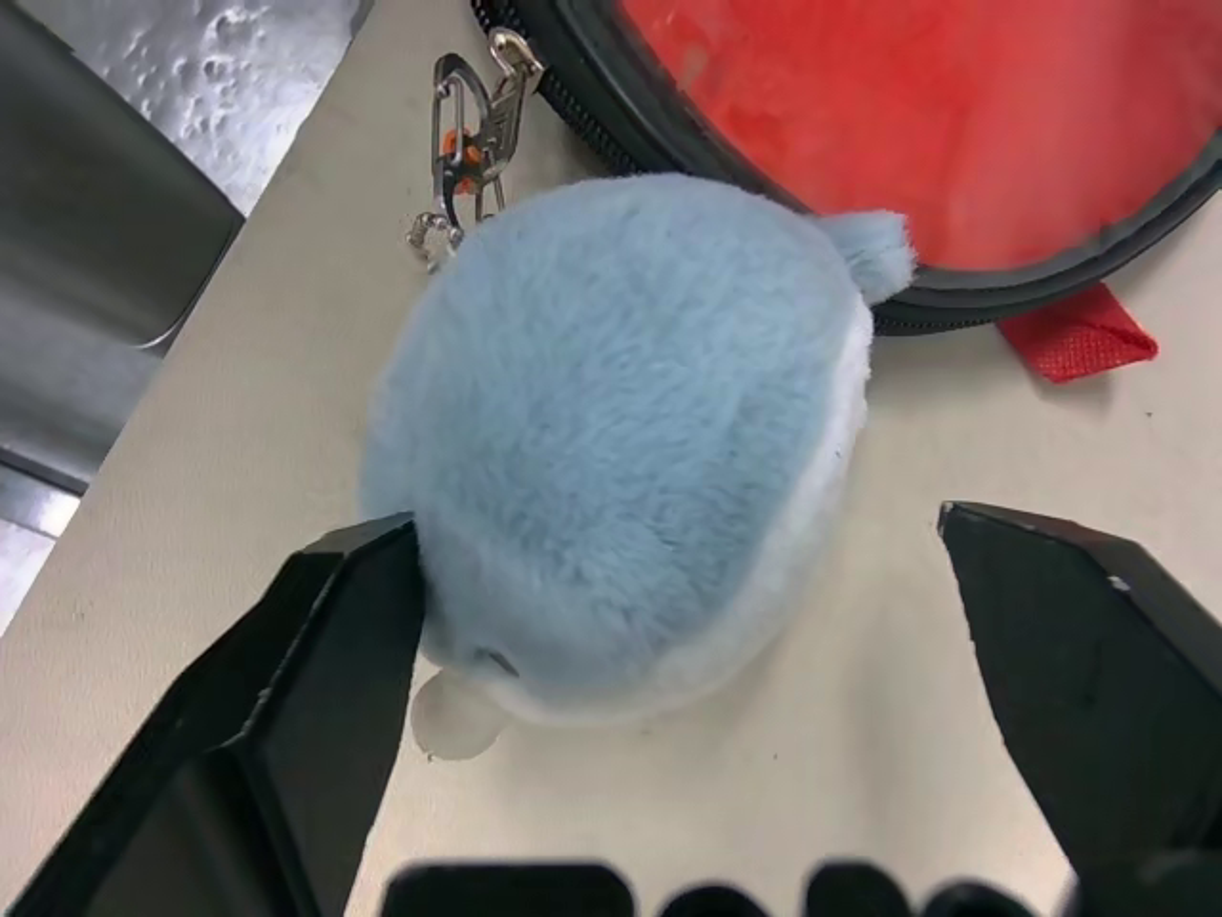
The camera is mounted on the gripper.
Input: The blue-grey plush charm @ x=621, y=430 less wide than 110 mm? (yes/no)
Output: yes
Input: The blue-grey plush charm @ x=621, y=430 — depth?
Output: Roughly 3.4 in.
